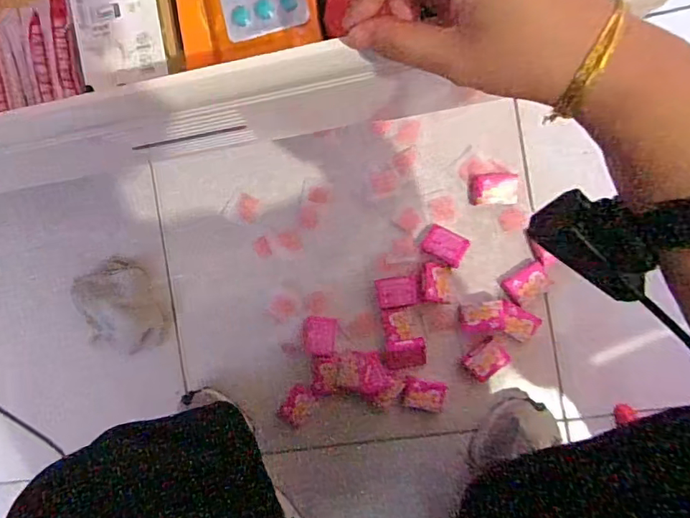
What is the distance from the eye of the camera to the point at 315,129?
0.708 m

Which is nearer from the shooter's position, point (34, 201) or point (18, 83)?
point (18, 83)

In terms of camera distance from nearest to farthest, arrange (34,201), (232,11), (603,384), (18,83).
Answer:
(232,11) < (18,83) < (34,201) < (603,384)

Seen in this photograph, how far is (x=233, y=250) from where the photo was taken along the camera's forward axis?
27.48 inches

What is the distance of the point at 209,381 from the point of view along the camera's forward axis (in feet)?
2.300

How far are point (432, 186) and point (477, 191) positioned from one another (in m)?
0.057

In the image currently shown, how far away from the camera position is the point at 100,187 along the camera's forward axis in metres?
0.678

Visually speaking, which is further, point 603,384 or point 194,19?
point 603,384

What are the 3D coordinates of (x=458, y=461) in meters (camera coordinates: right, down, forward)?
(0.143, 0.266, 0.688)

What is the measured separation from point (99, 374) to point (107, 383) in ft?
0.056

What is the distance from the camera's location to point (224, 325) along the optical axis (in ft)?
2.310

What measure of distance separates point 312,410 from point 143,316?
0.279 m

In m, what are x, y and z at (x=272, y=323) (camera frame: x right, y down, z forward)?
(-0.104, 0.093, 0.703)

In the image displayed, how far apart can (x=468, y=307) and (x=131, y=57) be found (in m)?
0.515

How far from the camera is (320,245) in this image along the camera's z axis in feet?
2.285

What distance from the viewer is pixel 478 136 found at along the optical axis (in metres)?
0.703

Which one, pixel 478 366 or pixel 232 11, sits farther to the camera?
pixel 478 366

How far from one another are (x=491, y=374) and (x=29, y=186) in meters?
0.688

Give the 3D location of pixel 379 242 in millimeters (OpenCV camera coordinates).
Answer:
(43, -21, 704)

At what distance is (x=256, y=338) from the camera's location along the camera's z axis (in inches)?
27.74

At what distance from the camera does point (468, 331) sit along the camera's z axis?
700mm

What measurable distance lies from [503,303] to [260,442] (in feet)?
1.256

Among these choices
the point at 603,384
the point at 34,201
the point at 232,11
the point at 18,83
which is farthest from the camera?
the point at 603,384
